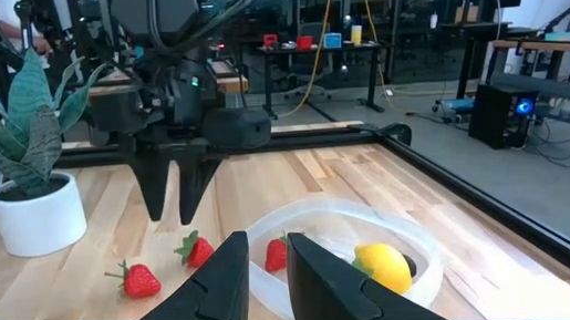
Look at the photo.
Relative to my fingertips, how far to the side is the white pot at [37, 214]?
left by 24.9 cm
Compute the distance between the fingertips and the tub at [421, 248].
28.5 cm
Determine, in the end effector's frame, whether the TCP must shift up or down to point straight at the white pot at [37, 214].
down
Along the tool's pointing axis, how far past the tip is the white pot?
28.0 cm
